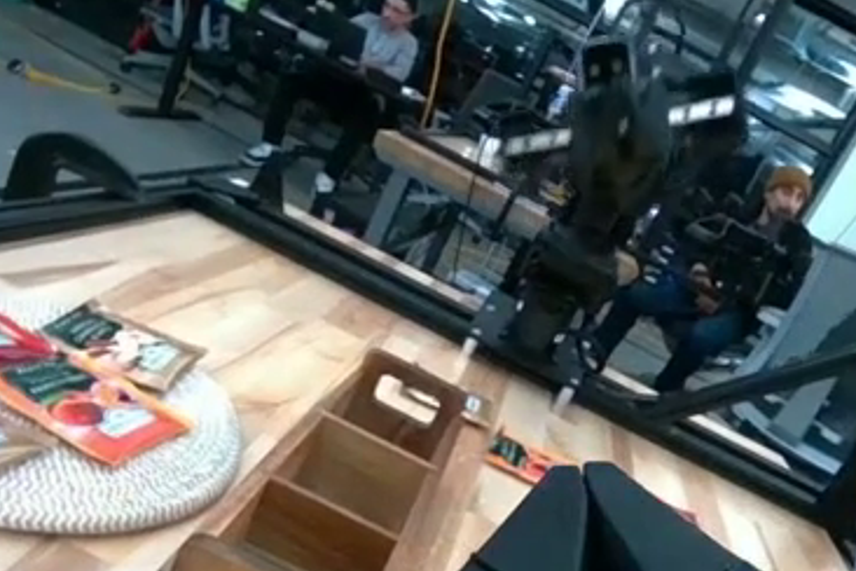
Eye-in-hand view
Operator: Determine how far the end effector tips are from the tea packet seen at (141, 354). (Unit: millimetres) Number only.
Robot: 402
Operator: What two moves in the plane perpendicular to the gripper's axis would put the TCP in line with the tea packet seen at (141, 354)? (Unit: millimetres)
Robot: 230 left, then 85 down
